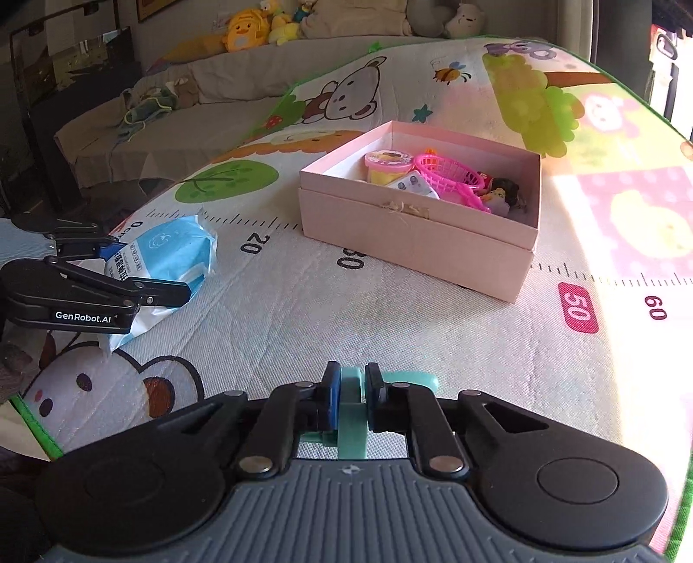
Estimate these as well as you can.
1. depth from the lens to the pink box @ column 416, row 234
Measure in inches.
That's 9.5 in.
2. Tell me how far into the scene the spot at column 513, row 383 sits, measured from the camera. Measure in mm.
The camera is 186 mm from the spot at column 513, row 383.
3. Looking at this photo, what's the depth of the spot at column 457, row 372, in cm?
The spot at column 457, row 372 sits about 19.7 cm away.
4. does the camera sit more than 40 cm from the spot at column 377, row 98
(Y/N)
Y.
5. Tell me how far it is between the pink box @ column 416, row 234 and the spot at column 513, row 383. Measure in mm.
Estimated: 131 mm.
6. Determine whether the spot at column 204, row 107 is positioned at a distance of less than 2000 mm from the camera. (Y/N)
Y.
